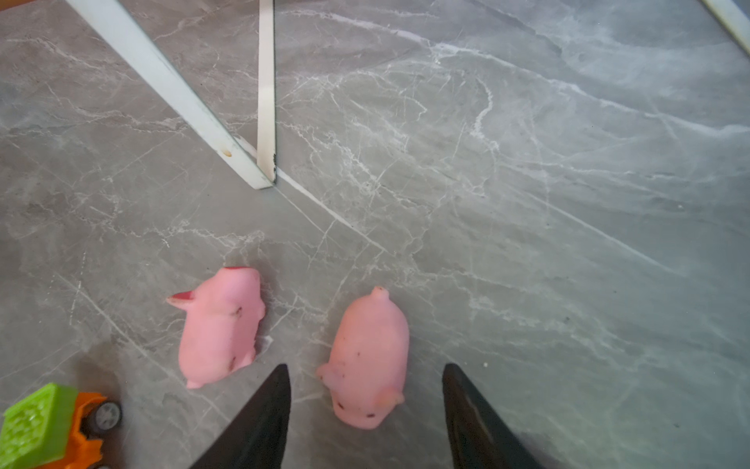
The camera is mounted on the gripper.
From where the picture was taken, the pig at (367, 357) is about 3.8 inches away.
